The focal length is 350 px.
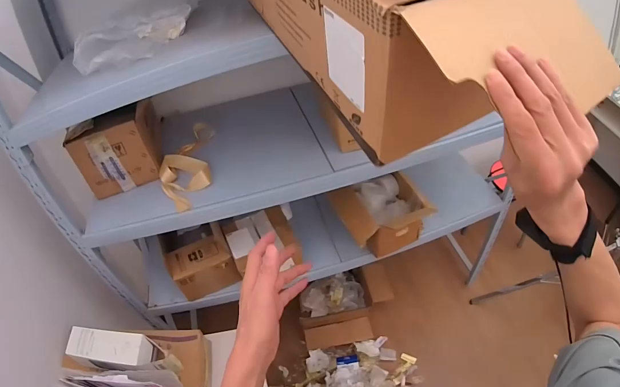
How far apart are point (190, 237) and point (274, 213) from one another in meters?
0.302

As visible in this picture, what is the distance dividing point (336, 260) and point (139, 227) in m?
0.653

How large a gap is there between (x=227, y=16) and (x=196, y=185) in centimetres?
43.2

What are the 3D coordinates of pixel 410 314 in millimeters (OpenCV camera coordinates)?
(512, 629, 1680)

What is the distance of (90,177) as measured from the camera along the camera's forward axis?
0.837 metres

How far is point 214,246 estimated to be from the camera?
1086mm

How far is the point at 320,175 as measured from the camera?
2.949 ft

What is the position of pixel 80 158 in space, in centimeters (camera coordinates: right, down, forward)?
(-60.6, -7.7, 78.5)

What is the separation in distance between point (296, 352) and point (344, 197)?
82.1cm

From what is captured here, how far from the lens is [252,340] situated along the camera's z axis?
350mm

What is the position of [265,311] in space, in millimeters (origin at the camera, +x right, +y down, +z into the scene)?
(-45, 125, 357)

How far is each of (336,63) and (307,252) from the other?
920 mm

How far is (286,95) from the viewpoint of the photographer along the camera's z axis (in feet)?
3.978

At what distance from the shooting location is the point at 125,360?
714mm

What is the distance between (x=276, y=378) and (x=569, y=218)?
5.007 feet

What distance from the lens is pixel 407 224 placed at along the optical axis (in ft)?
3.560

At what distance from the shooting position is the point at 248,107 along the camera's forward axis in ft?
3.848

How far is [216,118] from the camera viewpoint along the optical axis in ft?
3.648
